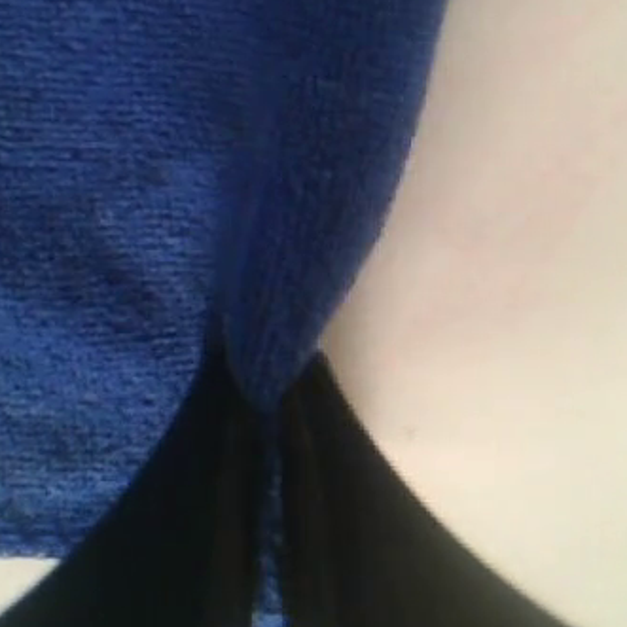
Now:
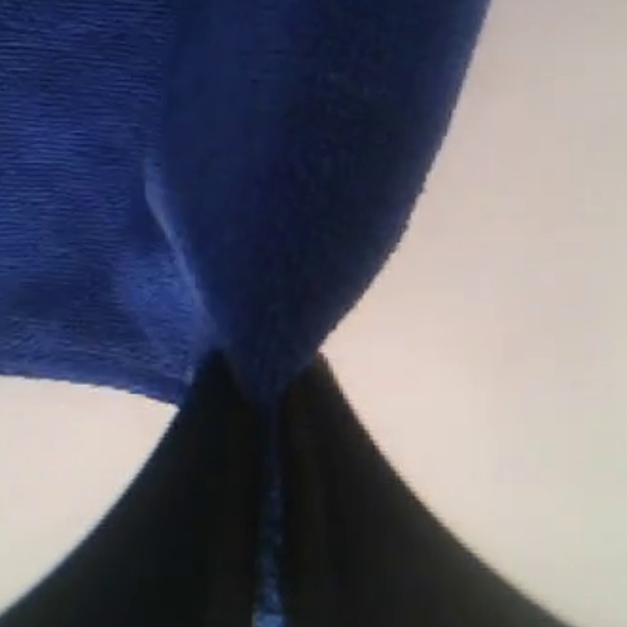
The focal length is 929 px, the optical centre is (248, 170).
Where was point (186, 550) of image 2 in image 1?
on the gripper
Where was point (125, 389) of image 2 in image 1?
hidden
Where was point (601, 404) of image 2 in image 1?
out of view
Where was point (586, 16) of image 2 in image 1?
out of view
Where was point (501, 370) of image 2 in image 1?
out of view
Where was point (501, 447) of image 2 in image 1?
out of view
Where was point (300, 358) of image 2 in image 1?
on the gripper
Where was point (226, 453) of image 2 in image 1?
on the gripper
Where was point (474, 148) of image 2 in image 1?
out of view
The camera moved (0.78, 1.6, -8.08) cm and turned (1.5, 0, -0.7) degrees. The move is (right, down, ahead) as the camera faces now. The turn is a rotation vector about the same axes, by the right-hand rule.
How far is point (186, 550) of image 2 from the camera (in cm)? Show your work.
Match in image 1: it moves with the camera, so can't triangulate
Depth by eye ≈ 7.4 cm
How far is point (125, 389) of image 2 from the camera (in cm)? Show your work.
Match in image 1: hidden, so can't triangulate
Depth by eye ≈ 21.2 cm
